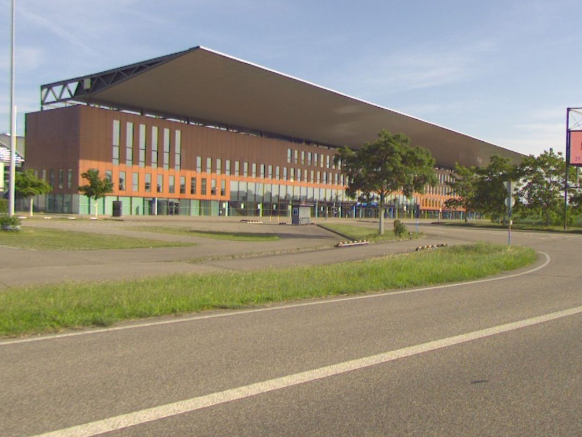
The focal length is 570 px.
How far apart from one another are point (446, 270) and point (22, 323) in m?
10.7

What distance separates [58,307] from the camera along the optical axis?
29.4ft

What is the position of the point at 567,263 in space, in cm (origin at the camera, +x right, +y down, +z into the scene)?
(1009, 159, 2081)

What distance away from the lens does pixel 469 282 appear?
1435 cm

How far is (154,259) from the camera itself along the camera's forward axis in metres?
27.3

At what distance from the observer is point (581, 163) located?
73750 mm

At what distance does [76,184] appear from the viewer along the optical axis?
7749 centimetres

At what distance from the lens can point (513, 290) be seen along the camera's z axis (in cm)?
1268

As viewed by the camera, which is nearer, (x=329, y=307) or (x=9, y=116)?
(x=329, y=307)

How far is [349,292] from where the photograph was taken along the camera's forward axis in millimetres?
12272

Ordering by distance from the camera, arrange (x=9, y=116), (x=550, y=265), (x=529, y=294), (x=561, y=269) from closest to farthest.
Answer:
(x=529, y=294), (x=561, y=269), (x=550, y=265), (x=9, y=116)

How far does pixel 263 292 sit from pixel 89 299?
3.35 m

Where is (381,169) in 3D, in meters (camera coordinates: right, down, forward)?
(7.53, -3.87, 47.59)

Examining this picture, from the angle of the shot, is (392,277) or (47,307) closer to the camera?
(47,307)

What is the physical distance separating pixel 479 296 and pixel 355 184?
3929 centimetres

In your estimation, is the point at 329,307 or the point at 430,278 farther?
the point at 430,278

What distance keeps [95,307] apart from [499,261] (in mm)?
13616

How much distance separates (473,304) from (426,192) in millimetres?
41183

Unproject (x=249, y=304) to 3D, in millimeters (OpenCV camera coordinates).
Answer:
(-742, 1488, 10380)

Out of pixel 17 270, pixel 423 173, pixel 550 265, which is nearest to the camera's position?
pixel 550 265

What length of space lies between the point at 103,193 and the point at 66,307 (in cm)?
7266

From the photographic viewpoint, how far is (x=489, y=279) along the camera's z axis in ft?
50.1

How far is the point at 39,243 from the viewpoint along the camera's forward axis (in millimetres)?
33154
